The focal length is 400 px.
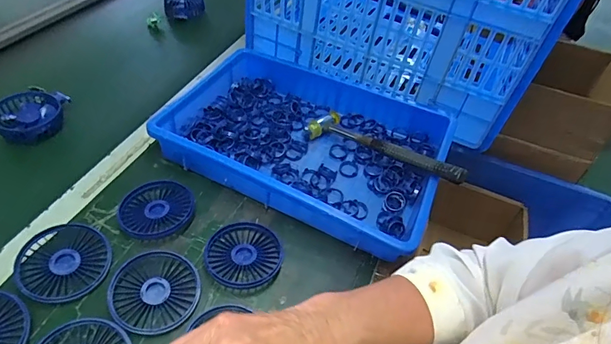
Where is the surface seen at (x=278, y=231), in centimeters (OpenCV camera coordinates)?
(-3.3, 7.4, 49.7)

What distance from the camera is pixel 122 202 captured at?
1.592ft

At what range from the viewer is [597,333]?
22.2 cm

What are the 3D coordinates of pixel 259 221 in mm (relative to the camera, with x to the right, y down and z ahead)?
(-59, 63, 505)

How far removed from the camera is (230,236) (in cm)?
47.8

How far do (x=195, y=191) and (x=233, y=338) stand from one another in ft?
0.983

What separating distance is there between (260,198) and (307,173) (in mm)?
77

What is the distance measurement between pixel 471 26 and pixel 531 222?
22.13 inches

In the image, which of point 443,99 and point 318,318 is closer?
point 318,318

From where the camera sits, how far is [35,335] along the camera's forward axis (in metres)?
0.379

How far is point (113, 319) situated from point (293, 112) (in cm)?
37.1

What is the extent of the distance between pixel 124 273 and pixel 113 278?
11mm

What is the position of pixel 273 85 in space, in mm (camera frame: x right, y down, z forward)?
(-53, -143, 662)

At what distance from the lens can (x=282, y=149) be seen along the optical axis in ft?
1.879

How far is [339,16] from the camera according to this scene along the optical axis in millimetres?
609

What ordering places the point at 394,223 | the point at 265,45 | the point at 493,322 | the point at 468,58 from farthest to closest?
the point at 265,45, the point at 468,58, the point at 394,223, the point at 493,322

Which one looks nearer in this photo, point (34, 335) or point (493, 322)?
point (493, 322)

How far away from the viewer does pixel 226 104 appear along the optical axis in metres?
0.615

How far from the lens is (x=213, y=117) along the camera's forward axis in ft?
1.935

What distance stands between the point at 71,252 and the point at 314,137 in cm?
33.7

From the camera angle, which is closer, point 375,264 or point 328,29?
point 375,264

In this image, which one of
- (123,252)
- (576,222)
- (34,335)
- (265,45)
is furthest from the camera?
(576,222)

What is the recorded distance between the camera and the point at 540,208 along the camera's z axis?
2.884ft
